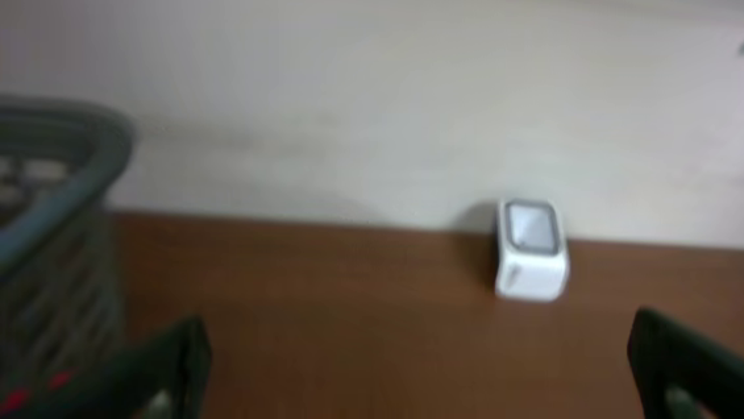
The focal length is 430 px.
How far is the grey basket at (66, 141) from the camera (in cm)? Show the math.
True size ≈ 16.8 cm
Opposite edges: (65, 102), (65, 370)
Size in pixels = 370 − 102 = 268 px
Depth = focal length × true size / size in pixels = 430 × 16.8 / 268 = 27.0 cm
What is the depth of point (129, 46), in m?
0.508
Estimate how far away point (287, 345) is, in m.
0.473
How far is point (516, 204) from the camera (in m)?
0.615
